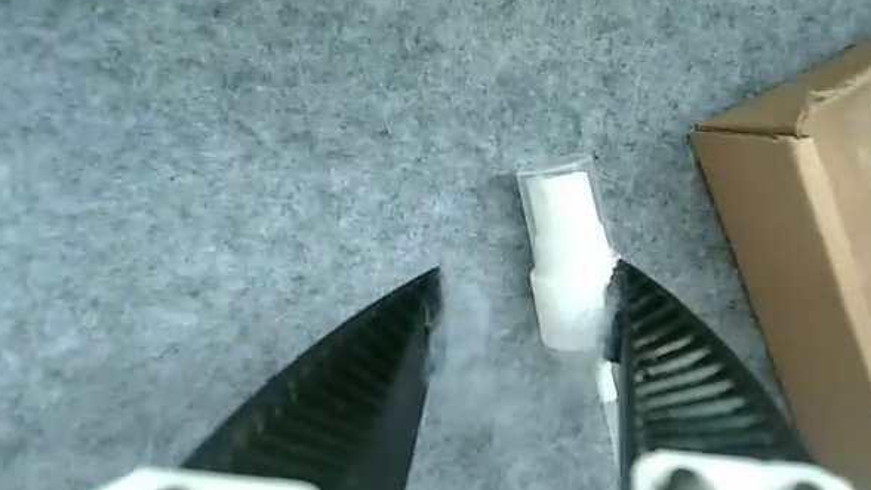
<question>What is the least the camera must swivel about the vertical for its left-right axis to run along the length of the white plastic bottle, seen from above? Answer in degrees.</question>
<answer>88</answer>
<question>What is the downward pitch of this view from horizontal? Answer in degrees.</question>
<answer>76</answer>
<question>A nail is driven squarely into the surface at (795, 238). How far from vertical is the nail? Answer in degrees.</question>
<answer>88</answer>
